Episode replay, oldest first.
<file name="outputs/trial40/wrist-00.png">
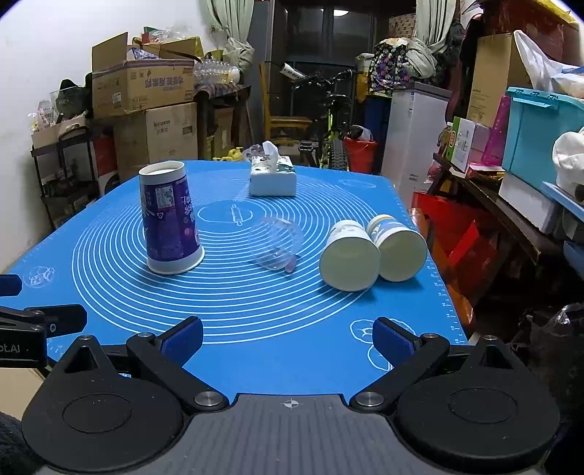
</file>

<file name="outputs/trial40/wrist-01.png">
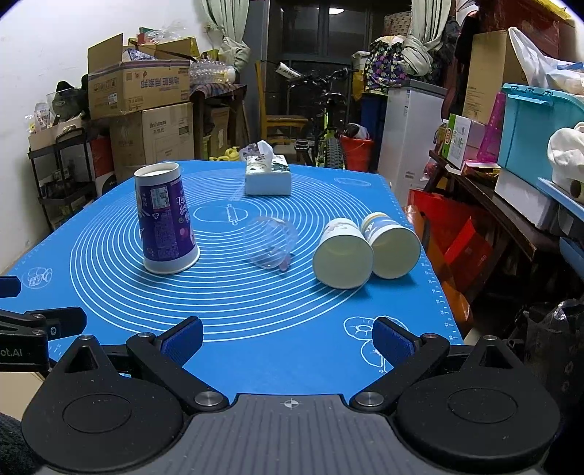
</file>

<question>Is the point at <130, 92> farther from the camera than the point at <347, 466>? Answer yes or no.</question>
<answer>yes</answer>
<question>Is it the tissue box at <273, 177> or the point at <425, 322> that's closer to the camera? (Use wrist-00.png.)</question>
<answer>point at <425, 322></answer>
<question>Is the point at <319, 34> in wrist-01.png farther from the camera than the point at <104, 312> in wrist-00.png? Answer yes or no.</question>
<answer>yes</answer>
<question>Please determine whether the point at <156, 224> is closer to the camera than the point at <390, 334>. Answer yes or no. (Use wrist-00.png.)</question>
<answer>no</answer>
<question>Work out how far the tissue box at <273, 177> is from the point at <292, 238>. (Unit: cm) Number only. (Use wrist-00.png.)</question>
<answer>16.7</answer>
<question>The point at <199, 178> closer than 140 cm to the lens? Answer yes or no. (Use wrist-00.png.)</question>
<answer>yes</answer>
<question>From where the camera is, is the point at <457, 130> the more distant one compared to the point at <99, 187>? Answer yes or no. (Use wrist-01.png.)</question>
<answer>no</answer>
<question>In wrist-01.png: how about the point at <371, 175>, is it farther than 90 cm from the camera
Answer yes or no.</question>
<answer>no</answer>
